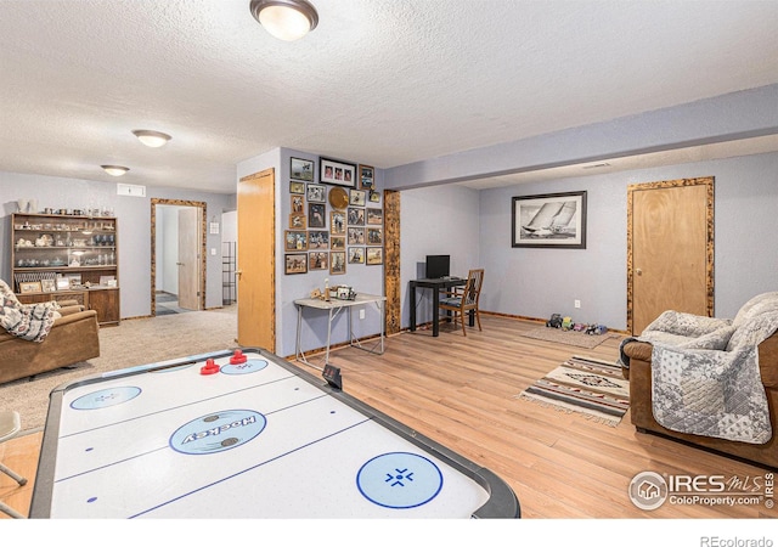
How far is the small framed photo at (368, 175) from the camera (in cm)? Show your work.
Endpoints: (366, 165), (367, 189)
Physical size ≈ 31.4 cm
Size in pixels = √((367 − 366)² + (189 − 165)²) = 24 px
Focal length ≈ 380 px
Distance from the camera = focal length × physical size / size in pixels = 380 × 31.4 / 24 = 497.2 cm
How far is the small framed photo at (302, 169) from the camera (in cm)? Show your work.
Endpoints: (302, 158), (302, 181)
Physical size ≈ 25.5 cm
Size in pixels = 181 − 158 = 23 px
Distance from the camera = focal length × physical size / size in pixels = 380 × 25.5 / 23 = 421.3 cm
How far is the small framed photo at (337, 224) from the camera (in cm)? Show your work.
Endpoints: (338, 210), (338, 236)
Physical size ≈ 31.5 cm
Size in pixels = 236 − 210 = 26 px
Distance from the camera = focal length × physical size / size in pixels = 380 × 31.5 / 26 = 460.4 cm
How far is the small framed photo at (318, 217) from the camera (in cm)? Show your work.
Endpoints: (317, 203), (317, 228)
Physical size ≈ 28.6 cm
Size in pixels = 228 − 203 = 25 px
Distance from the camera = focal length × physical size / size in pixels = 380 × 28.6 / 25 = 434.7 cm
